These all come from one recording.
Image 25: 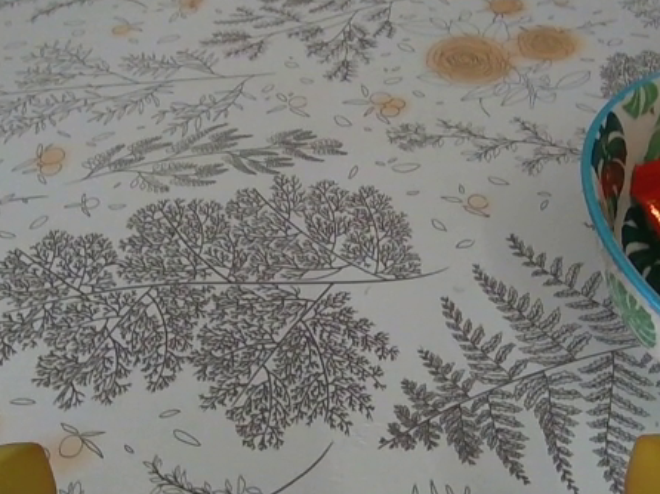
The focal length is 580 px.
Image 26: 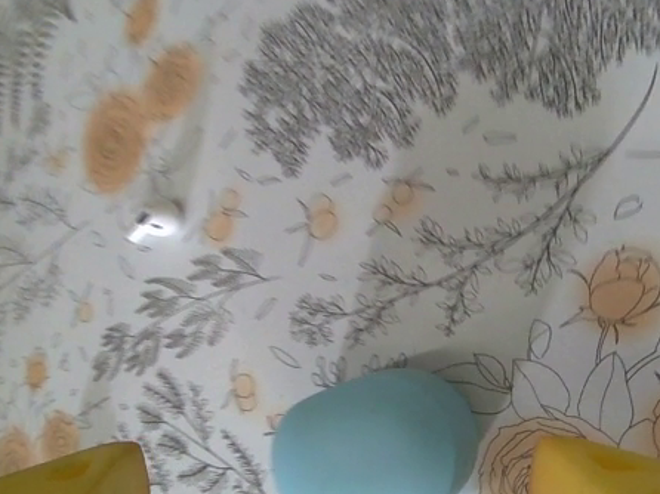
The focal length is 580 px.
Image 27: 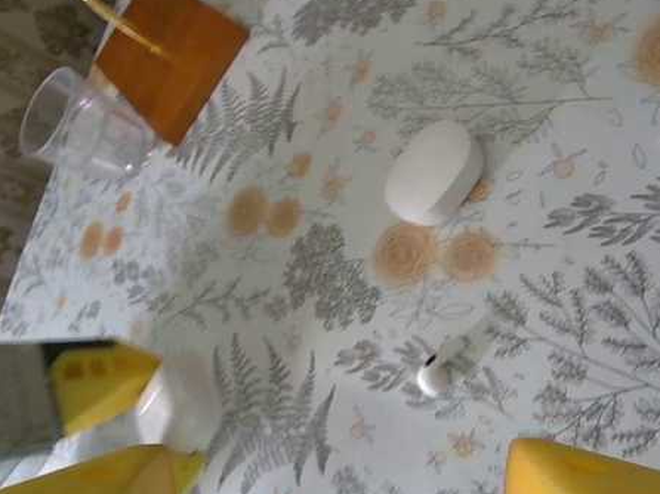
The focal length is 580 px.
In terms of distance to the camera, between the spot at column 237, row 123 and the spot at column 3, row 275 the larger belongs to the spot at column 3, row 275.
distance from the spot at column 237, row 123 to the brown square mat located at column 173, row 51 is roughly 0.127 metres
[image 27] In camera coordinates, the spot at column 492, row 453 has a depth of 0.274 metres.
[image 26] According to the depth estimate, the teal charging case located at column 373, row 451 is 0.149 metres from the camera.
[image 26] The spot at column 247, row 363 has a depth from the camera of 0.209 metres.
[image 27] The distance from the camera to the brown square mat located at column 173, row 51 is 0.541 metres.
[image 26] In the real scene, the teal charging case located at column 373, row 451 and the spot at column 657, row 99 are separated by 0.114 metres, point to point.
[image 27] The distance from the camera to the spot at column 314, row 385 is 0.350 metres.
